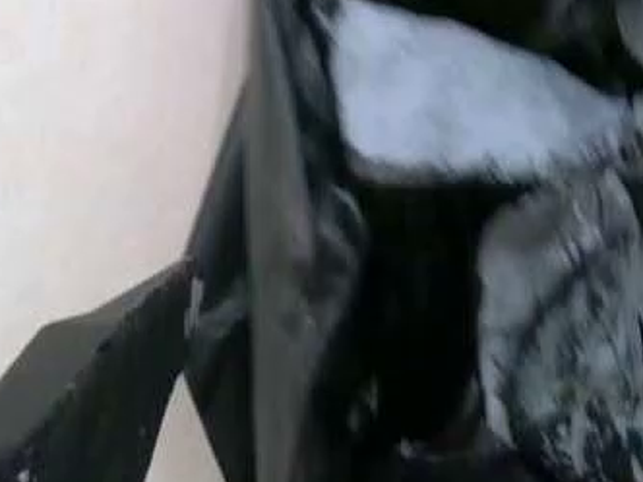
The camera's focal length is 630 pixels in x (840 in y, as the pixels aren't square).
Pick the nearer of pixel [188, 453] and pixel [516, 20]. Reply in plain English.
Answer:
It's pixel [516, 20].
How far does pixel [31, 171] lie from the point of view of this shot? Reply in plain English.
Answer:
It's about 28.1 cm away.
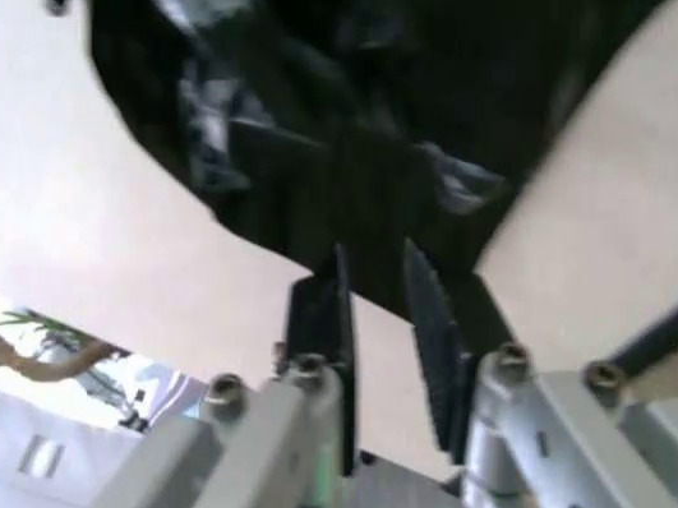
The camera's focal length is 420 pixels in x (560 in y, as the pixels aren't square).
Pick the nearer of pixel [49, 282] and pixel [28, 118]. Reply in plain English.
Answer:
It's pixel [28, 118].
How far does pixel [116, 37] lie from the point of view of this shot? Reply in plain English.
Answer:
It's about 29.2 cm away.
